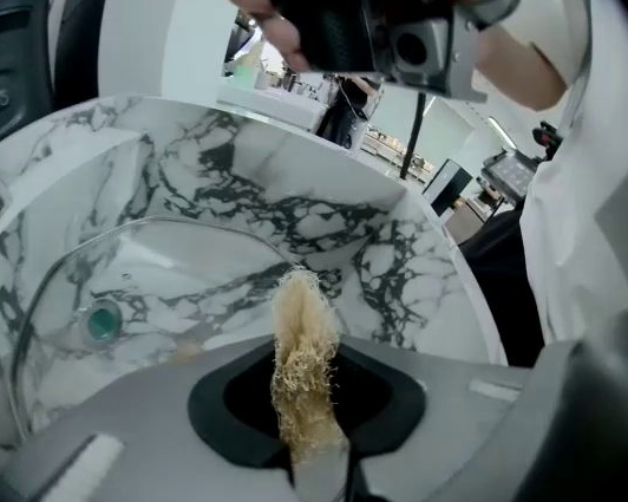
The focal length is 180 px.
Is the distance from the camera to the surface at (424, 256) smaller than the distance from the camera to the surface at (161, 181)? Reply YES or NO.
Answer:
YES.
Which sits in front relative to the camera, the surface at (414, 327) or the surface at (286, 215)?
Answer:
That's the surface at (414, 327).
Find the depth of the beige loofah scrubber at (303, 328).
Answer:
Close to 3.6 inches.
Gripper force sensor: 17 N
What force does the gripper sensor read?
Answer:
The gripper force sensor reads 17 N.
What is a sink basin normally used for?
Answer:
Holding water for washing
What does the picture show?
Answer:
A gripper holds a beige fibrous scrubber over a black-and-white marbled basin, with a person in a white top and a bright room beyond.
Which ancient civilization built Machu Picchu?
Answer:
Machu Picchu was built by the Inca civilization.
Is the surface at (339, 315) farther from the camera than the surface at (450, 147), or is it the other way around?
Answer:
The farther one is the surface at (450, 147).
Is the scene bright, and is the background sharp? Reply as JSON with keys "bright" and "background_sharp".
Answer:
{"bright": true, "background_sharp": false}
